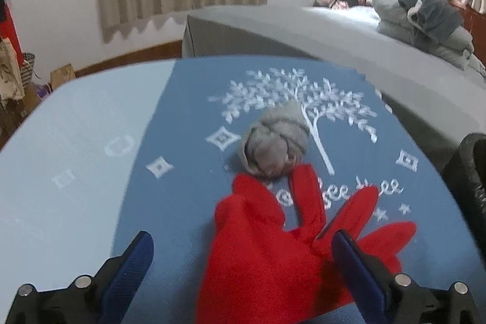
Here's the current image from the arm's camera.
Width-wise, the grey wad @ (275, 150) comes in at 6 centimeters.
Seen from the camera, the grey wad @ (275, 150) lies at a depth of 16 centimeters.
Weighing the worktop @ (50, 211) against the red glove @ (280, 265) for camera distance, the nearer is the red glove.
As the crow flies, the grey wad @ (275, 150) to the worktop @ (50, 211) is 20 centimeters.
